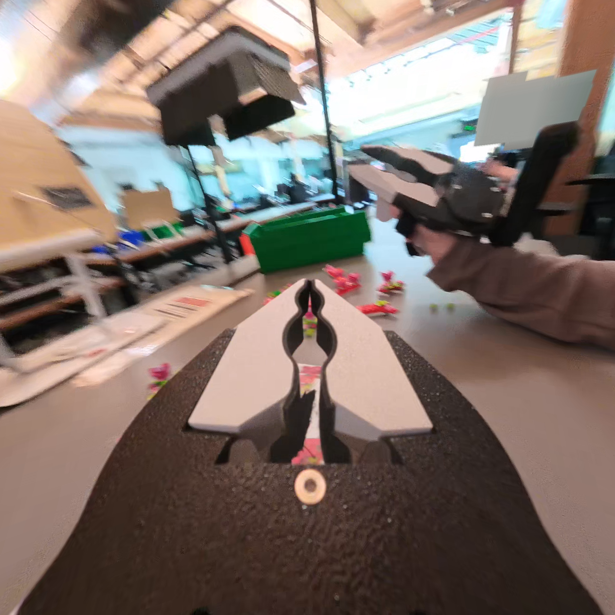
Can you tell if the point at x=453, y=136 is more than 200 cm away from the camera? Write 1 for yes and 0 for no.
1
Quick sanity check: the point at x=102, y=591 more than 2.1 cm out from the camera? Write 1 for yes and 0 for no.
1
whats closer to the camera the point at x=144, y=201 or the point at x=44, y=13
The point at x=144, y=201 is the nearer one.
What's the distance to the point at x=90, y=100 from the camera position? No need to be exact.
It's roughly 452 cm from the lens.
